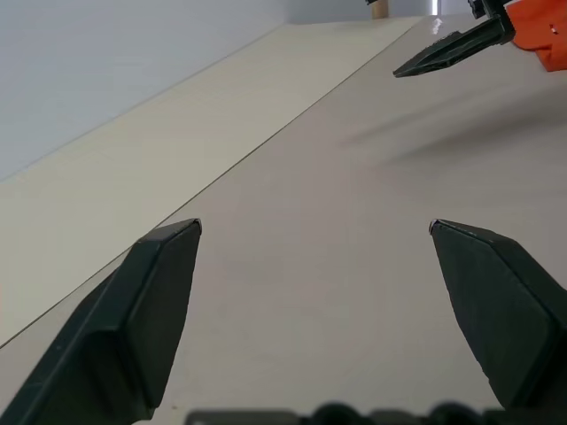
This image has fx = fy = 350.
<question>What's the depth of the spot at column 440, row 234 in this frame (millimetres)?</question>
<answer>approx. 99 mm</answer>
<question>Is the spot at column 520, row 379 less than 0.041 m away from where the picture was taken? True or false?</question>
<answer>false</answer>
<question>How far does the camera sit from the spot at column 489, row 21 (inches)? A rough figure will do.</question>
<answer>approx. 10 in</answer>
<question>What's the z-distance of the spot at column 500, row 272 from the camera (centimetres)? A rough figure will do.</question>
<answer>approx. 7 cm</answer>
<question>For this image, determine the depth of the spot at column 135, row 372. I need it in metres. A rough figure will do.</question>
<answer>approx. 0.06 m</answer>
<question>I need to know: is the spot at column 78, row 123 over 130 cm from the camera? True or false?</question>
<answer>false</answer>
